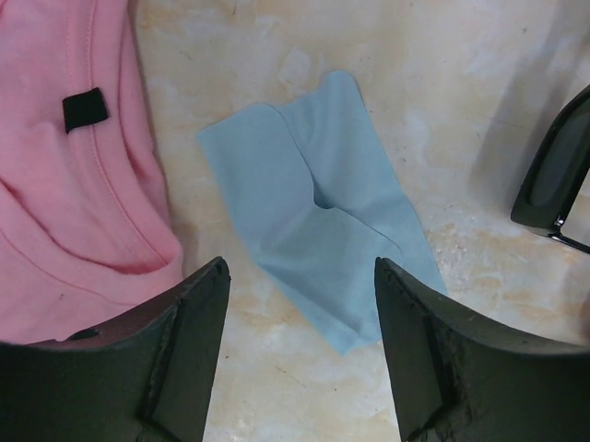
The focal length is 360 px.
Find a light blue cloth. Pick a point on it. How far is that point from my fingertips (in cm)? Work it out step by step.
Where the fingertips would meet: pixel (301, 267), depth ≈ 14.9 cm
Light blue cloth: pixel (343, 216), depth ≈ 17.8 cm
Ahead = object depth − fingertip depth = 17.8 − 14.9 = 2.9 cm
Right of the fingertips ≈ 2.1 cm
Down from the fingertips ≈ -2.1 cm
Total distance = √(ahead² + right² + down²) = √(2.9² + 2.1² + (-2.1)²) = 4.2 cm
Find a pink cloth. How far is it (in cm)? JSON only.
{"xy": [90, 248], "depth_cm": 17.7}
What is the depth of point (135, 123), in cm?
17.2
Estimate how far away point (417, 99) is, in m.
0.17
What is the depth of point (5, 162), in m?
0.17
